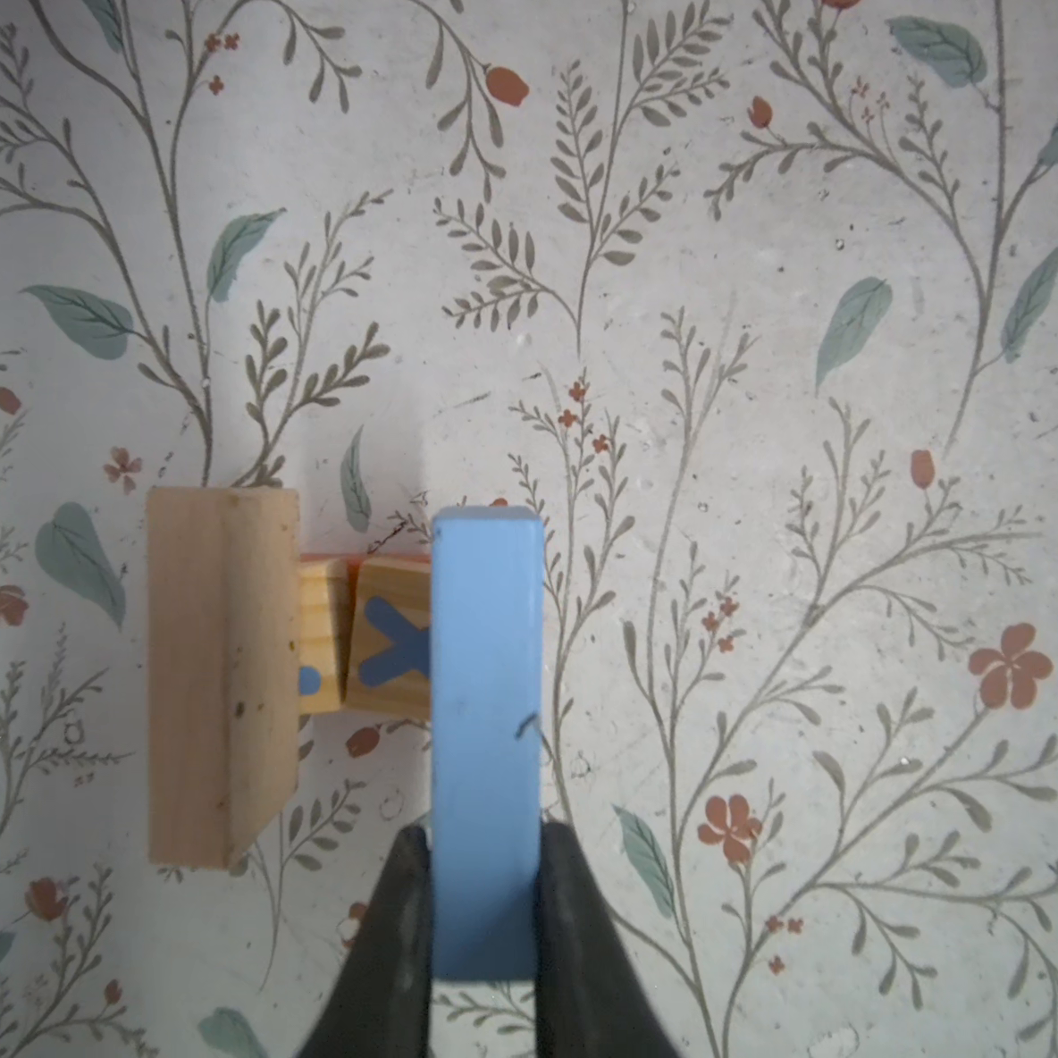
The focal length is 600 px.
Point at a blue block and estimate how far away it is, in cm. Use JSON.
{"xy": [485, 568], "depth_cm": 7.8}
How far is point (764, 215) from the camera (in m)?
0.142
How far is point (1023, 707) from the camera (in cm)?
14.0
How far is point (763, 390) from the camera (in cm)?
14.4
